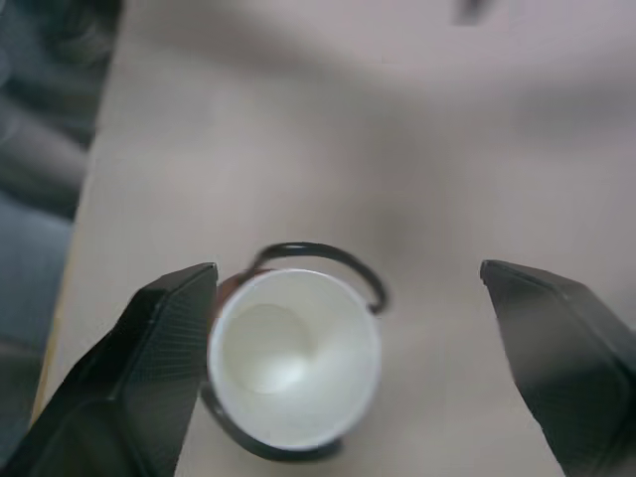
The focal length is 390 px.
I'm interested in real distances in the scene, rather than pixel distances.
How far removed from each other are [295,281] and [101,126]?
7.81 inches

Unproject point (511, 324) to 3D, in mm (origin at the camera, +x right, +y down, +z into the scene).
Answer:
(44, 19, 87)

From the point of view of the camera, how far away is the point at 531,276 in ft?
0.271

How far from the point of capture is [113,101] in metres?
0.296

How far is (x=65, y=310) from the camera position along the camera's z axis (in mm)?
258

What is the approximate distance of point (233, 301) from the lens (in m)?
0.202

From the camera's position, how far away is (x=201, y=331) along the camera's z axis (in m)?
0.090

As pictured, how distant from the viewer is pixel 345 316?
0.690 feet

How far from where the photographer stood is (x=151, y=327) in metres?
0.066

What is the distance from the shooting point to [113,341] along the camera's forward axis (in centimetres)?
6.3

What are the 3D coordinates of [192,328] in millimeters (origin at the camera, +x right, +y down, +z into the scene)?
(-26, 19, 83)

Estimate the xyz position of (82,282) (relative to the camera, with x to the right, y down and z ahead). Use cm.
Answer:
(-15.6, 3.0, 26.4)

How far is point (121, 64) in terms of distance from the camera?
0.304 meters
